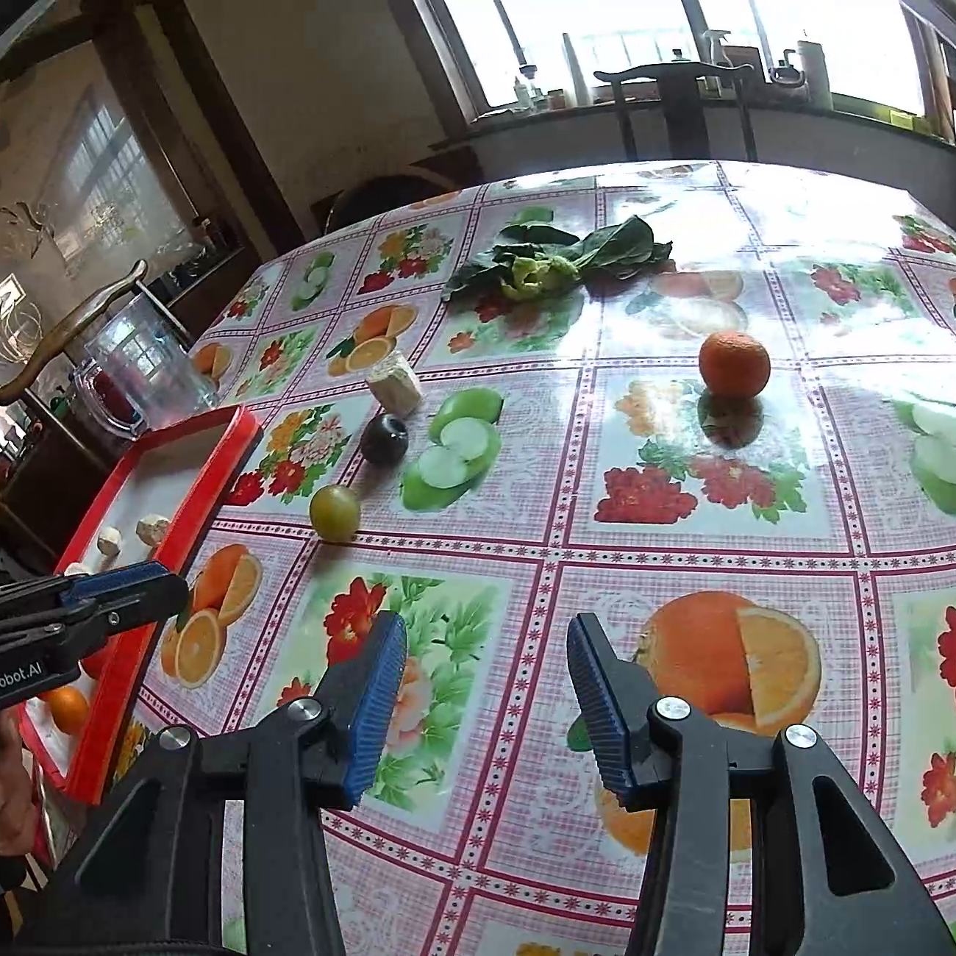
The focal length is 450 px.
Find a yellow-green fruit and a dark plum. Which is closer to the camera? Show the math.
Yellow-green fruit: pixel (336, 512), depth: about 20.3 cm
Dark plum: pixel (384, 438), depth: about 22.5 cm
Comparison: 20.3 < 22.5
Answer: yellow-green fruit
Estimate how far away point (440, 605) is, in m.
0.175
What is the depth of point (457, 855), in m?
0.112
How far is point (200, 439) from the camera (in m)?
0.334
